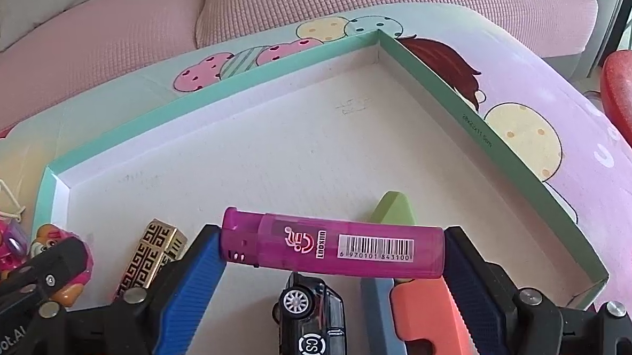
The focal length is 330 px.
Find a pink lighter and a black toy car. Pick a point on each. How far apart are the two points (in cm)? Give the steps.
Pink lighter: pixel (321, 246), depth ≈ 10.6 cm
Black toy car: pixel (306, 311), depth ≈ 11.5 cm
Gap in the image plane ≈ 3.1 cm
Depth gap = 11.5 − 10.6 = 0.9 cm
Distance = √(gap in the image plane² + depth gap²) = √(3.1² + 0.9²) = 3.2 cm
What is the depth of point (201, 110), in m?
0.22
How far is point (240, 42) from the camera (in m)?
0.32
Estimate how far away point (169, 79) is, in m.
0.29
